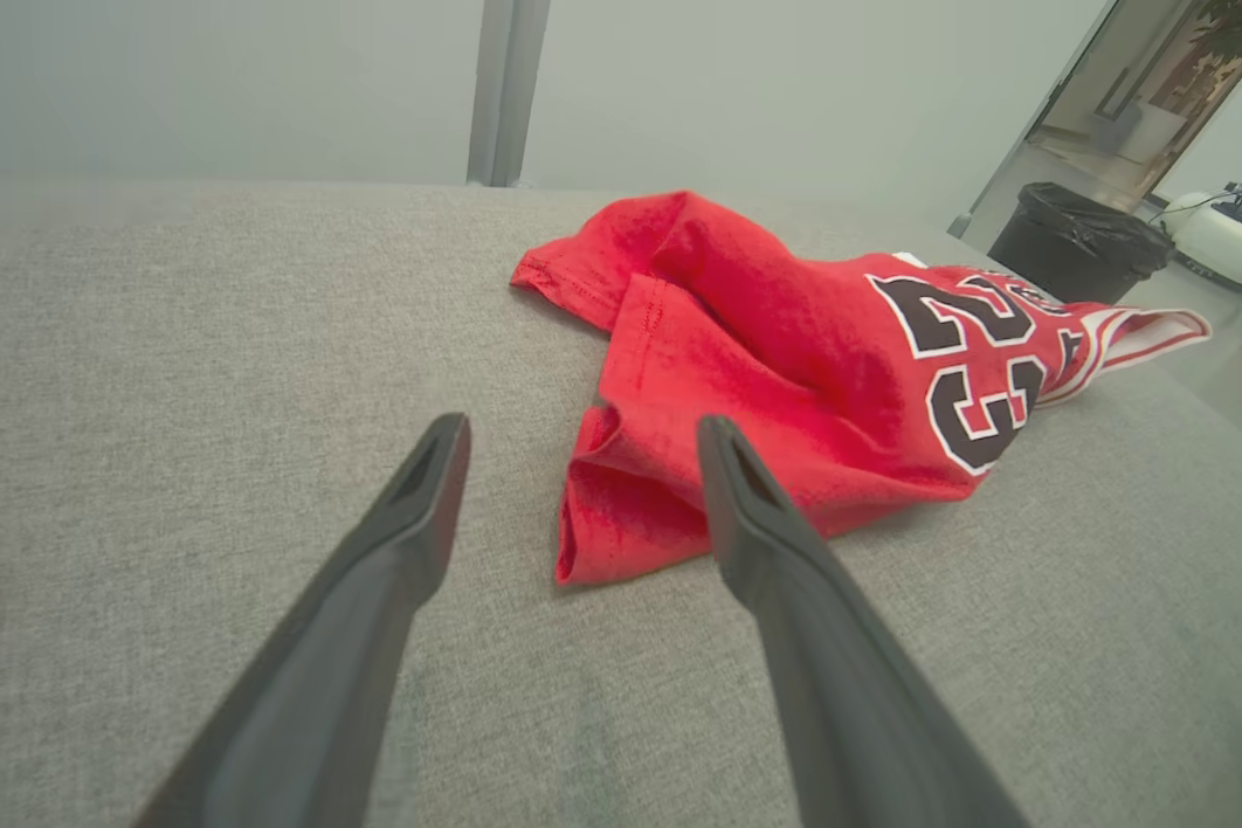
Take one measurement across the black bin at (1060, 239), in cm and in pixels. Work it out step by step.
Real size ≈ 24.5 cm
Edge pixels: (1013, 215), (1140, 280)
Size in pixels = √((1140 − 1013)² + (280 − 215)²) = 143 px
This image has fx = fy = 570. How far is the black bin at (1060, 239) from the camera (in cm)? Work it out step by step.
Depth = focal length × real size / size in pixels = 570 × 24.5 / 143 = 97.7 cm
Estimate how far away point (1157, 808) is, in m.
0.179
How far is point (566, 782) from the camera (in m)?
0.141
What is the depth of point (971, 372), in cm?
22.8
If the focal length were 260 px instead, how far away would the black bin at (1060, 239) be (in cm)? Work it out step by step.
Depth = focal length × real size / size in pixels = 260 × 24.5 / 143 = 44.5 cm
